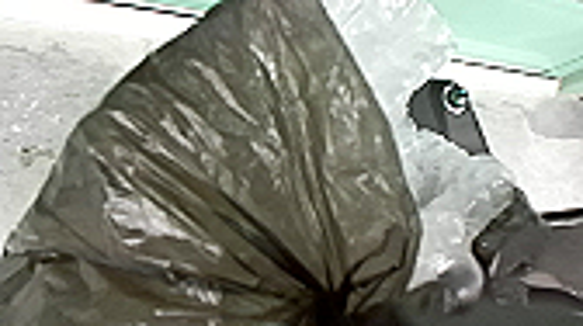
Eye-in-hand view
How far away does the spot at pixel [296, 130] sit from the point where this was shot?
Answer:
Approximately 5.3 in.
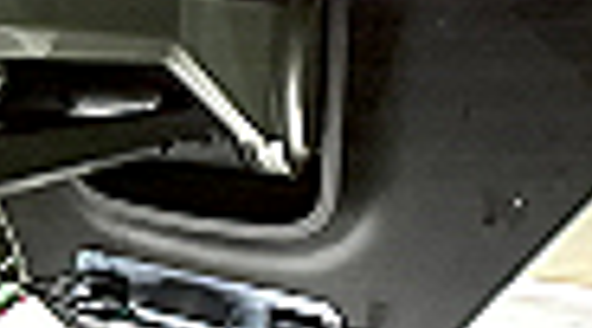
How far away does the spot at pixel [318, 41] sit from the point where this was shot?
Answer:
Approximately 13.3 in.
